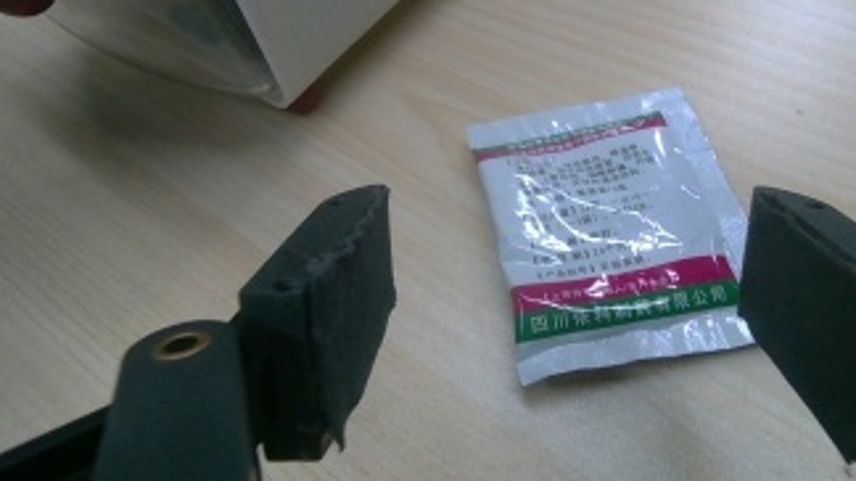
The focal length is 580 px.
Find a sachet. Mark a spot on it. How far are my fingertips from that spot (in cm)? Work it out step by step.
Where the fingertips would meet: pixel (559, 215), depth ~ 11.2 cm
Sachet: pixel (608, 233), depth ~ 15.0 cm
Ahead = object depth - fingertip depth = 15.0 - 11.2 = 3.8 cm
Right of the fingertips ~ 1.6 cm
Down from the fingertips ~ 0.7 cm
Total distance = sqrt(ahead**2 + right**2 + down**2) = sqrt(3.8**2 + 1.6**2 + 0.7**2) = 4.2 cm
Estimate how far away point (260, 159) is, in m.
0.181
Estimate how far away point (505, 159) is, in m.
0.166
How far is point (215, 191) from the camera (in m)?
0.175
